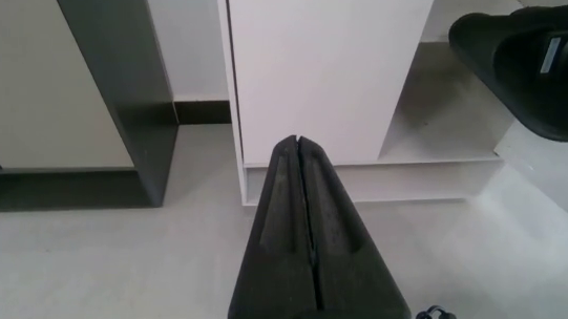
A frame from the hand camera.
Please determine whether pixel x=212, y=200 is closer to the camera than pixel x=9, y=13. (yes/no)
No.
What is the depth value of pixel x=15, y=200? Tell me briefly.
The camera is 736mm from pixel x=15, y=200.
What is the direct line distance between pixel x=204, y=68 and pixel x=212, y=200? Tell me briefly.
I get 315mm.
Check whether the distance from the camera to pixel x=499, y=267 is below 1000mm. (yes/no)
Yes.
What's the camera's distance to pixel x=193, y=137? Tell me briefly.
About 906mm.
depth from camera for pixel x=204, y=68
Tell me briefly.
Estimated at 814mm.
